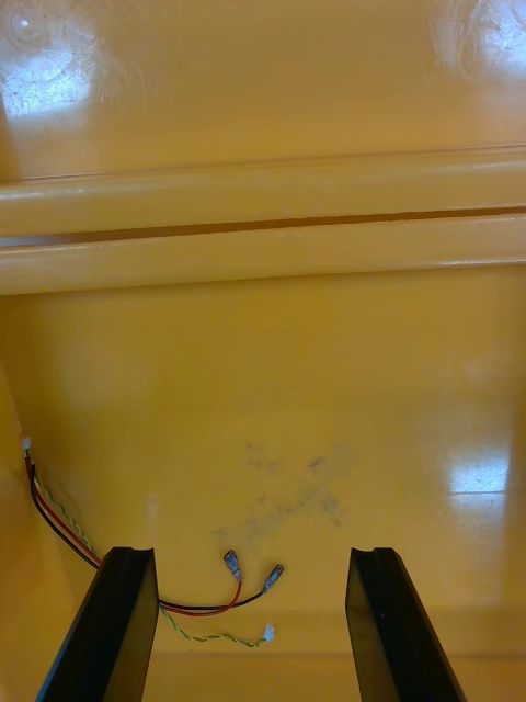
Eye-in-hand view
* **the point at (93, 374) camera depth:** 22 centimetres
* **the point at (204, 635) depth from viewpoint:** 29 centimetres
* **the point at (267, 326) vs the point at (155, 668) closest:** The point at (267, 326)
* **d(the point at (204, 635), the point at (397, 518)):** 16 centimetres
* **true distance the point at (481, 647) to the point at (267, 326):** 26 centimetres
